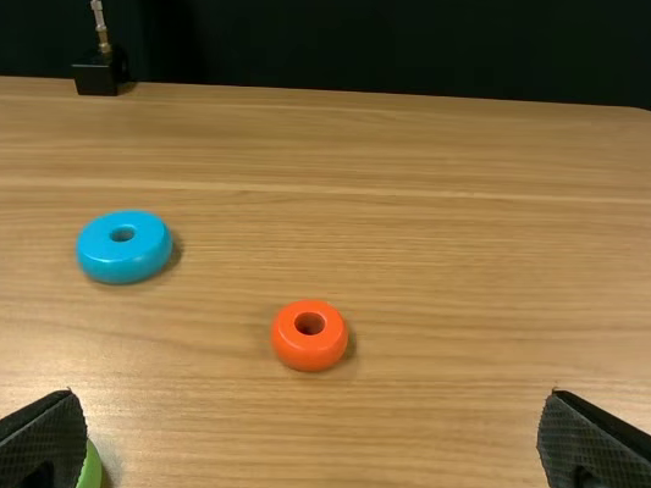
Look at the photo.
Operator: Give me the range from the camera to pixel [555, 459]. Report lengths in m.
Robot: 0.090 m
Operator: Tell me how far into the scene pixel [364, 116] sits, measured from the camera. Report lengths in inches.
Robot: 21.4 in
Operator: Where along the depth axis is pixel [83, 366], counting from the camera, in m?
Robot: 0.256 m
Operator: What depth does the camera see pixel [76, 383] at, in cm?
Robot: 24.8 cm
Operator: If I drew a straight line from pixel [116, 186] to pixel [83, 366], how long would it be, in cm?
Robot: 18.9 cm
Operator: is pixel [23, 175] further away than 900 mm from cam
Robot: Nope
